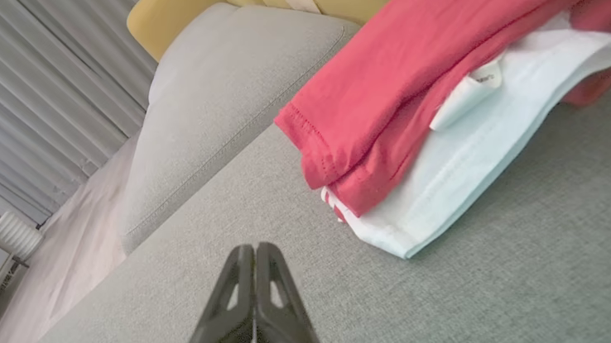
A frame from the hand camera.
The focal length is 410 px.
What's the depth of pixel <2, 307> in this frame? I'd say 249.4 centimeters.
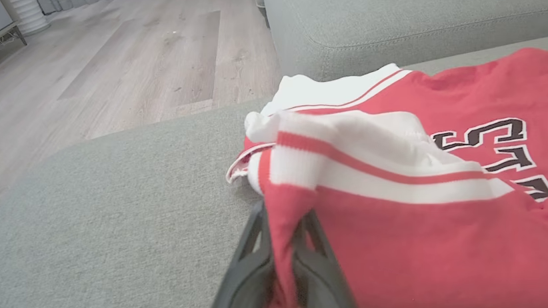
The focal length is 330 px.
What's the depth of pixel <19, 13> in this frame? I'd say 262.8 centimeters.
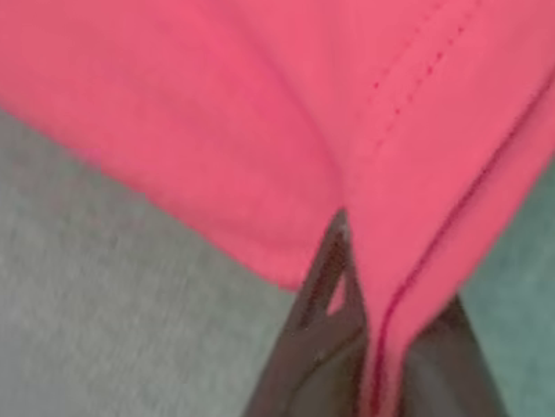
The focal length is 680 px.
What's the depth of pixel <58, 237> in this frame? I'd say 19.0 centimeters.
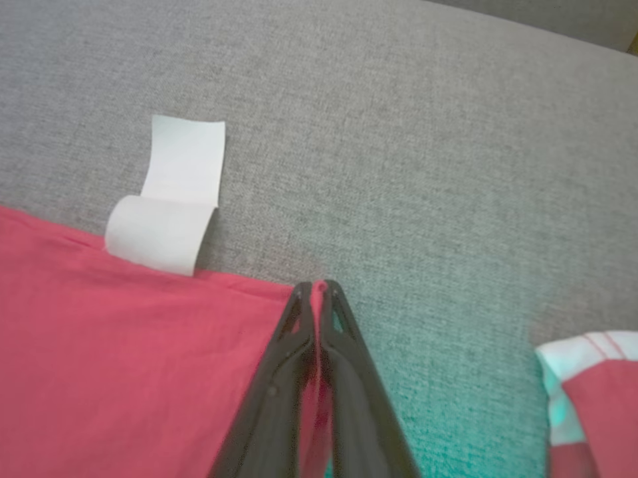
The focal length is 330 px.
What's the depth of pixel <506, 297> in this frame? I'd say 10.5 centimeters.
